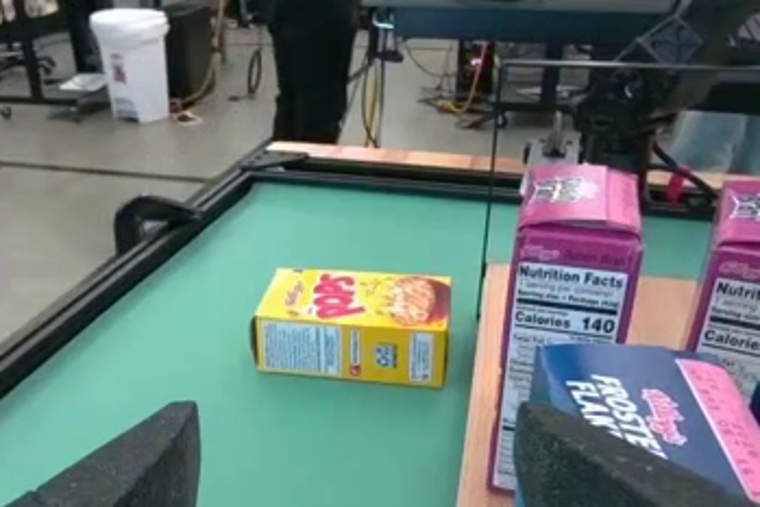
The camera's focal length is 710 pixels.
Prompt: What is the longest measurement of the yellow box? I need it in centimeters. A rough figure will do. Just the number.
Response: 12

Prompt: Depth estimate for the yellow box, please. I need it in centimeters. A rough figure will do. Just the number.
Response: 43

